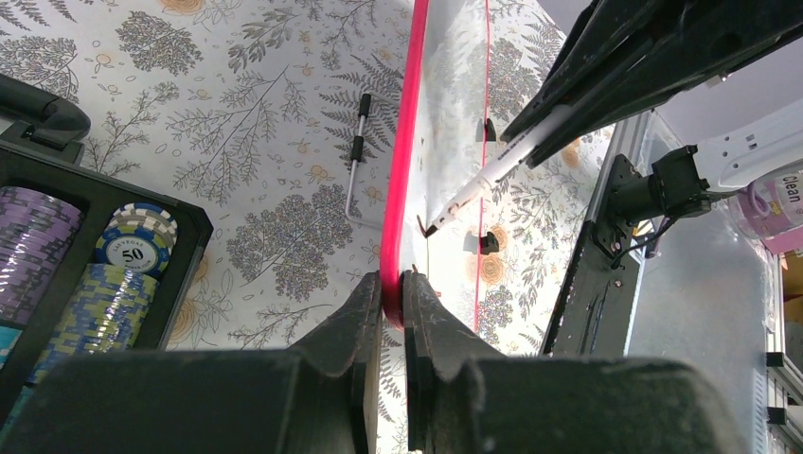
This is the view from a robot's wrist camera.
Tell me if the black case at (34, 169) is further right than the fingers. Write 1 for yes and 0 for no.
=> 0
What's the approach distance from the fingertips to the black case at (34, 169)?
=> Around 9.8 centimetres
